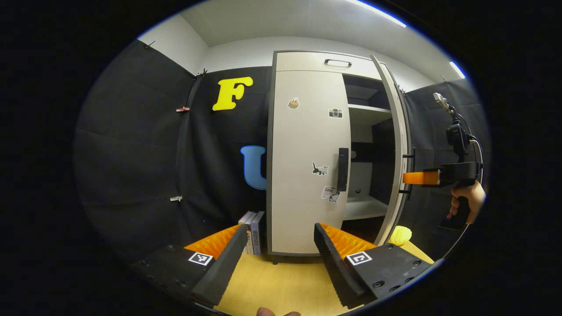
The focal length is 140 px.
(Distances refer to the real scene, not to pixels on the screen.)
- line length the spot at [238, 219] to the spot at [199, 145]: 64.9 centimetres
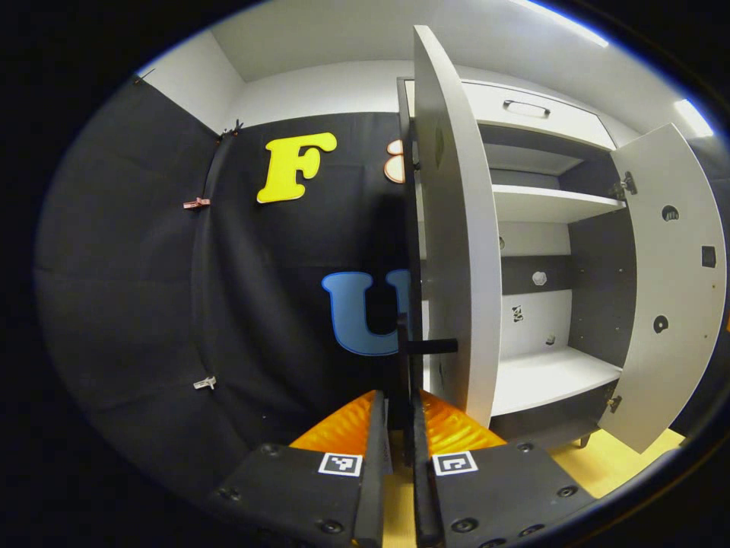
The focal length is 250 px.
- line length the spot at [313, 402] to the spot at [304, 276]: 48.2 centimetres
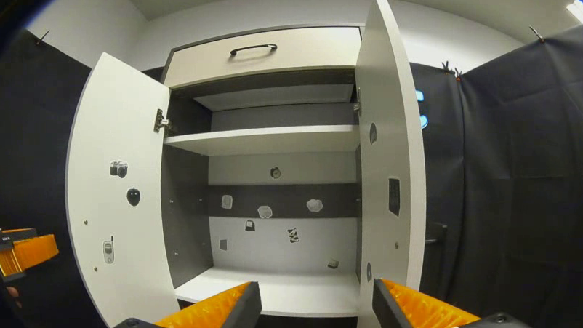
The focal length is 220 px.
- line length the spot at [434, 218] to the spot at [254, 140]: 73.5 centimetres
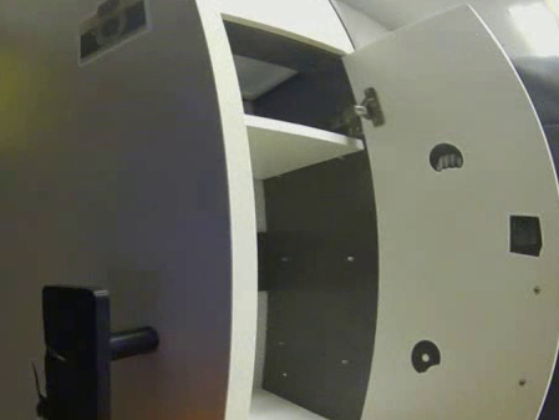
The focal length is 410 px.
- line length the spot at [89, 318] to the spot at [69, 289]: 1.1 centimetres
